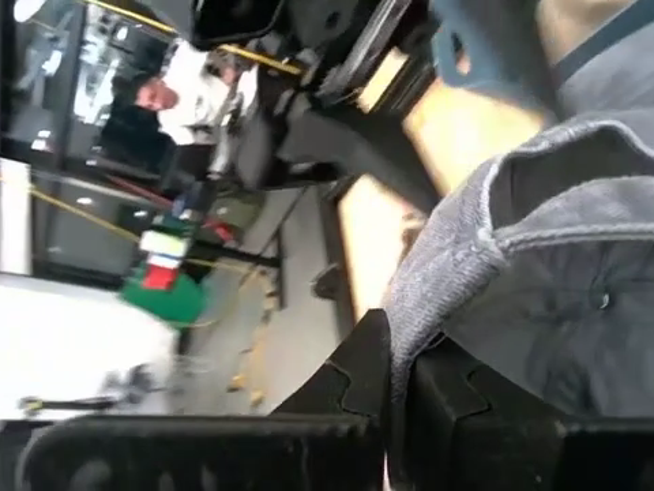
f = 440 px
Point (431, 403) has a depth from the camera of 0.2 ft.
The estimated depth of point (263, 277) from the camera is 12.8 ft.
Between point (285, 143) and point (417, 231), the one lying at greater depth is point (417, 231).
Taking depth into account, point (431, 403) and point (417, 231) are 1.5 ft apart.
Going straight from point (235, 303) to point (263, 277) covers 2.3 ft.
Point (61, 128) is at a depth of 12.8 ft.
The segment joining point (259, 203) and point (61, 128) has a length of 5.9 ft.
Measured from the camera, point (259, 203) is 14.5 ft away.
